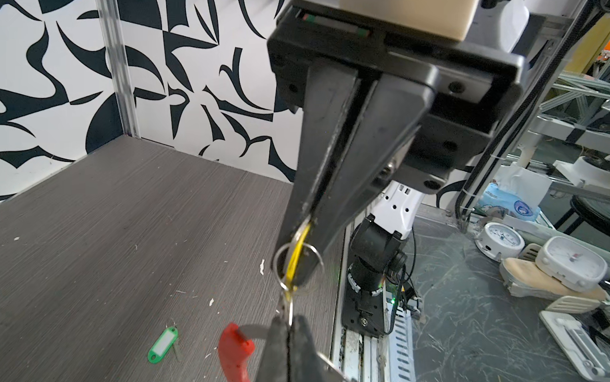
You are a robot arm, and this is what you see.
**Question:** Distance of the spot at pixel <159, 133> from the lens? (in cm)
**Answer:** about 84.2 cm

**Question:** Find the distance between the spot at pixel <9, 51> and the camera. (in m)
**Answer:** about 0.492 m

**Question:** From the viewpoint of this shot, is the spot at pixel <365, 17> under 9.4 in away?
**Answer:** yes

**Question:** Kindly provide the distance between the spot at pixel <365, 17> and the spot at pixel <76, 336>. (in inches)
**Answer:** about 20.3 in

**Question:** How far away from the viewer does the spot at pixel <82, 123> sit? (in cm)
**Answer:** about 68.4 cm

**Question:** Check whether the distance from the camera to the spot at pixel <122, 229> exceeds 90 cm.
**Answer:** no

